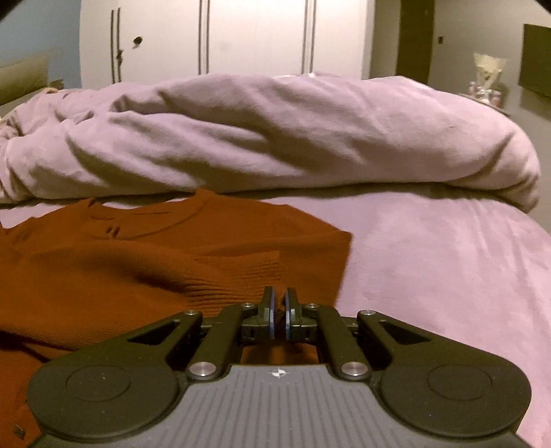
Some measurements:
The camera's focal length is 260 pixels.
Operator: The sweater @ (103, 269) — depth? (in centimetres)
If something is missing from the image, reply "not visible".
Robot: around 16.3 centimeters
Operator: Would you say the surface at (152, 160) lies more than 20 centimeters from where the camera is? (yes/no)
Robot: yes
